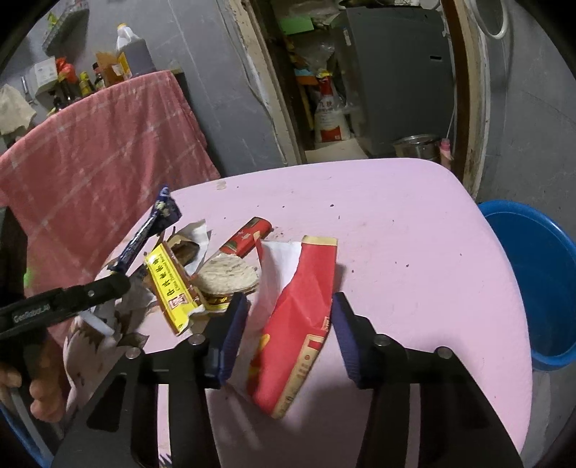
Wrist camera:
Prompt: Which is farther from the spot the photo was taken from, the surface at (103, 282) or the surface at (126, 138)? Answer in JSON.
Response: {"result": "surface at (126, 138)"}

Prompt: Determine the distance from the surface at (371, 278) to the surface at (316, 256). Give it in inches. Answer in JSON.
Response: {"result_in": 1.7}

Prompt: The surface at (224, 414) is how far from the camera (inches)? Answer in JSON.
Response: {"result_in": 3.6}

Prompt: What's the camera's distance to the surface at (371, 278) (inches)? Answer in JSON.
Response: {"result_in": 5.2}

Prompt: From where this photo was taken, how far away is the surface at (121, 238) (inches)? Answer in JSON.
Response: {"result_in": 12.6}

